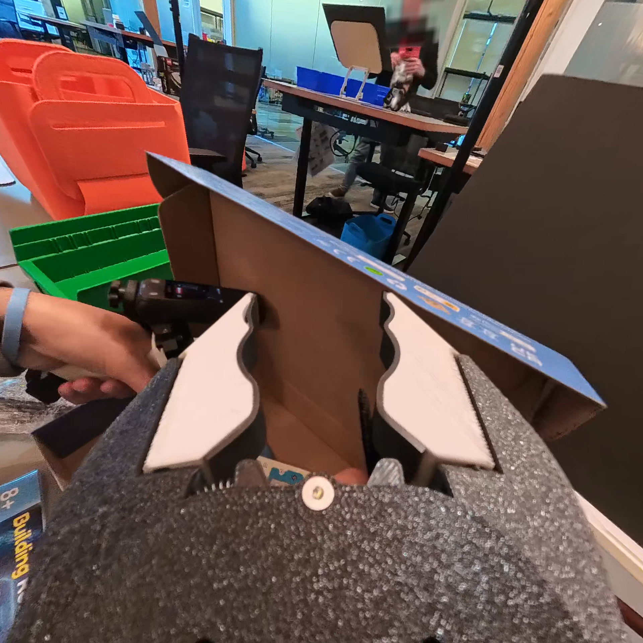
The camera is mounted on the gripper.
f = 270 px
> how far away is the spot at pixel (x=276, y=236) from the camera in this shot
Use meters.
0.229 m
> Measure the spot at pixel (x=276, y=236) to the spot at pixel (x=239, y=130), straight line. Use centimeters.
106.2 cm
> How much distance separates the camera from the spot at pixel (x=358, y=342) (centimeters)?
23.1 cm
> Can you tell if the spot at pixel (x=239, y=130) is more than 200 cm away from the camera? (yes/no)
no
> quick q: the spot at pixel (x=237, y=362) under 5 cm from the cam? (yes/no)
no
